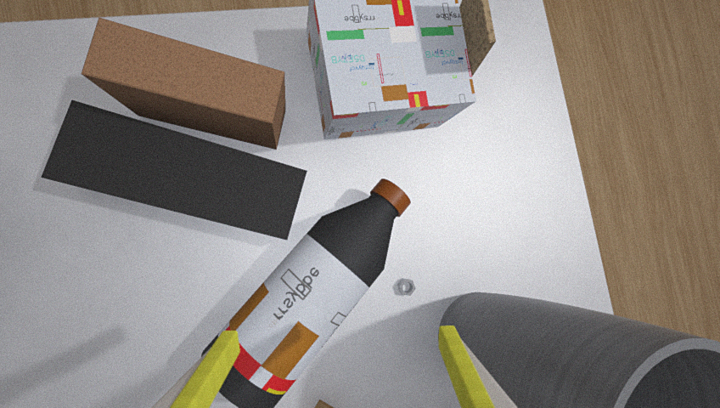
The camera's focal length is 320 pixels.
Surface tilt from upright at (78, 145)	90 deg
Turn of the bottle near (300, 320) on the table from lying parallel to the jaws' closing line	48 deg
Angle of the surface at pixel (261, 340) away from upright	71 deg
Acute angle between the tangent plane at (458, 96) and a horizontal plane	0 deg
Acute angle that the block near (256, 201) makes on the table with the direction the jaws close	16 deg
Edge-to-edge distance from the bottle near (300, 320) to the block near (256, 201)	0.3 inches
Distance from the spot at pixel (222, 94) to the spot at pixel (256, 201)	2.9 inches
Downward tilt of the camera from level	77 deg
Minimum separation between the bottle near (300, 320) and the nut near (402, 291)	1.3 inches
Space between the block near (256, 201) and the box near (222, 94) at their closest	0.3 inches
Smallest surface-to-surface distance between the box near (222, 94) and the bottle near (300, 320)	2.5 inches
